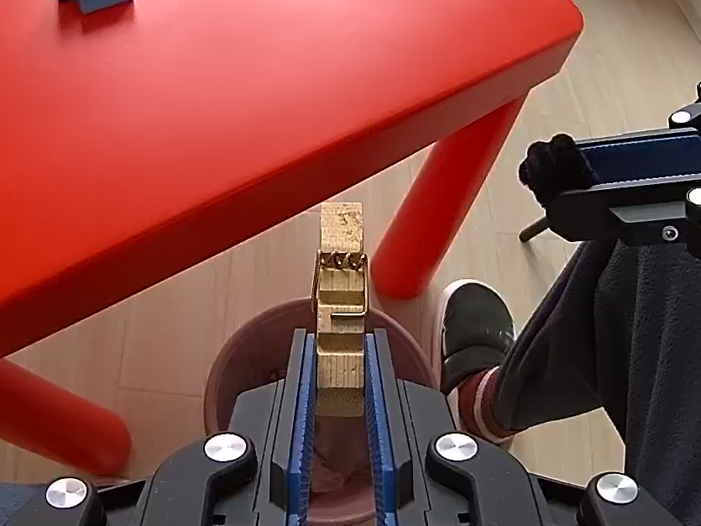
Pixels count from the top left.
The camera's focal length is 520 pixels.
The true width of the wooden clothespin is 14 mm.
